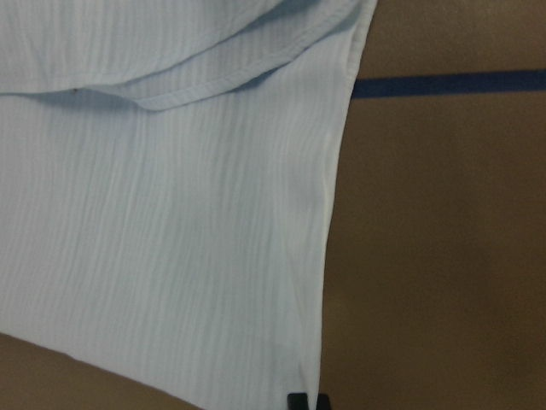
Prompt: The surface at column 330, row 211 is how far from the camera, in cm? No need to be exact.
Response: Approximately 19 cm.

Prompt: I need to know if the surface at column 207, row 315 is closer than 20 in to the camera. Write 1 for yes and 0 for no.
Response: 1

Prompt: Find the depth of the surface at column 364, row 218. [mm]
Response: Approximately 197 mm.

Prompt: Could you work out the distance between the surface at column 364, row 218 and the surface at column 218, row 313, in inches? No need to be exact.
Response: Approximately 4 in.

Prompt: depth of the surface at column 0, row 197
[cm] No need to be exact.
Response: Approximately 24 cm.

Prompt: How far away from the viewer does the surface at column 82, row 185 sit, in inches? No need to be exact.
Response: Approximately 9 in.

